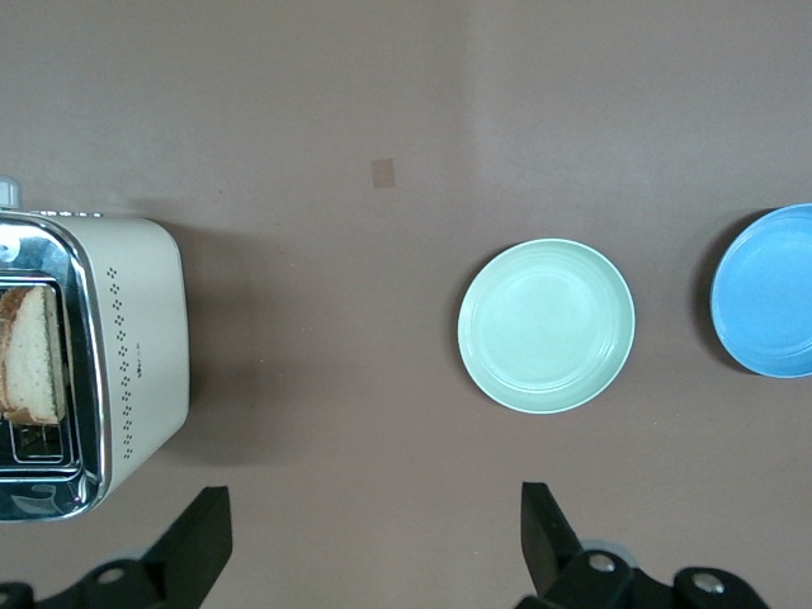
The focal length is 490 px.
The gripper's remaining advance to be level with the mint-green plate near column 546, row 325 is 16 inches.
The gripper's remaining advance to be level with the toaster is 10 inches.
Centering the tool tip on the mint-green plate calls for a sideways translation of 6 inches right.
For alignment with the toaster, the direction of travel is left.
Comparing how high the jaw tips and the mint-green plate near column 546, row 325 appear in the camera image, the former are lower.
